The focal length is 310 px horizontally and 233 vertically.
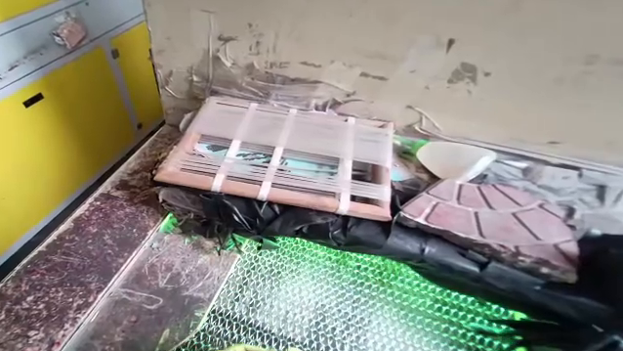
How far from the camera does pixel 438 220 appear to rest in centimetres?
42.1

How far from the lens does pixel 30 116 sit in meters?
0.83

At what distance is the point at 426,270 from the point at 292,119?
33.6 cm

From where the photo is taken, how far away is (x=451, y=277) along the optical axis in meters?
0.43

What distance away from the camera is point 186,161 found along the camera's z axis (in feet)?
1.28

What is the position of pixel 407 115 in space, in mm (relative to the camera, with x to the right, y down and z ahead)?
(132, -114, 552)

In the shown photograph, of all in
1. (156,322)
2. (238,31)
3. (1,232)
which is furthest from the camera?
(1,232)

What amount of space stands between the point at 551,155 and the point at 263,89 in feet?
1.42

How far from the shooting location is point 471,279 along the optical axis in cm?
42.5

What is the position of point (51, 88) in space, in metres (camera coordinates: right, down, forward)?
(-0.855, -0.395, 0.883)

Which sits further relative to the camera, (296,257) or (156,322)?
(296,257)

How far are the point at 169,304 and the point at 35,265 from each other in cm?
22.4

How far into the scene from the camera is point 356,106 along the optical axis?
55.1cm

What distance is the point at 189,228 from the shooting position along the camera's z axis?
0.45 meters

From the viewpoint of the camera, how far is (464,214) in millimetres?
439

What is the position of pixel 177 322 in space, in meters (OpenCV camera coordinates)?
(-0.184, 0.276, 0.372)

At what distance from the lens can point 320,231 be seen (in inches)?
15.88

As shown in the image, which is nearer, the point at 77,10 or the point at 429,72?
the point at 429,72

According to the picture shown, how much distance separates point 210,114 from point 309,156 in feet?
0.58

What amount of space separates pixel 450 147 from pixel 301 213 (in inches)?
9.70

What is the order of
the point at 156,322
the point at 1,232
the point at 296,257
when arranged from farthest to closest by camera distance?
the point at 1,232 → the point at 296,257 → the point at 156,322

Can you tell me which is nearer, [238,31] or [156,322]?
[156,322]

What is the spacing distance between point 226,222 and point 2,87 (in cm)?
89.5
